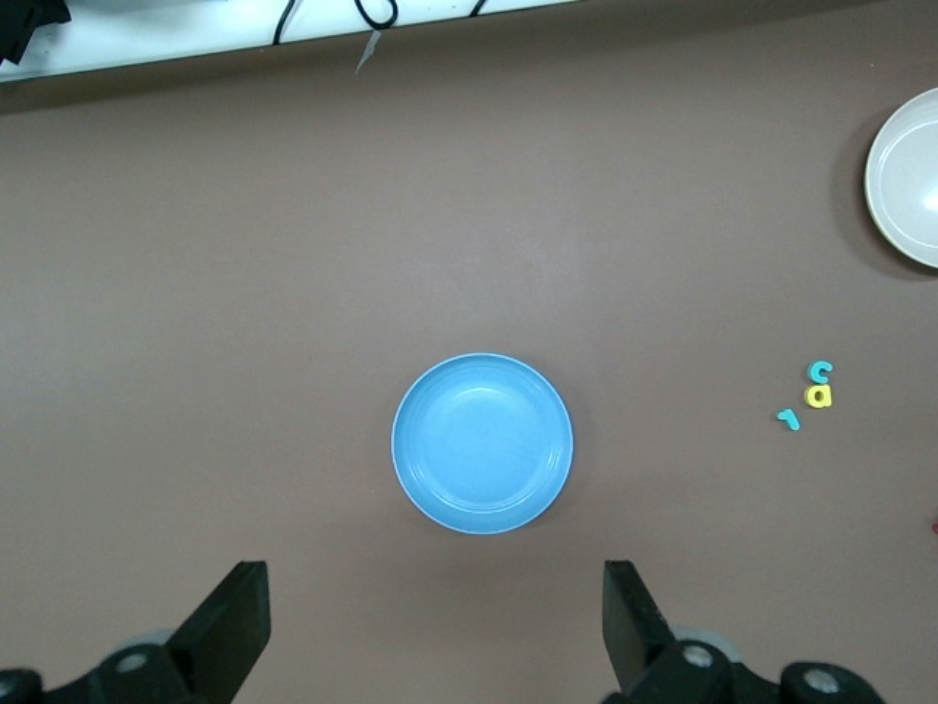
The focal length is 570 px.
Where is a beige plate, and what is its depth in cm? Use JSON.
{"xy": [909, 176], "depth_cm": 61.2}
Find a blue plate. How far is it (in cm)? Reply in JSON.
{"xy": [482, 443], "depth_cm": 63.2}
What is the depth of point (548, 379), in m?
0.64
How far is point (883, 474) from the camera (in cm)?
61.9
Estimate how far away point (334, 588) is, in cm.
64.6
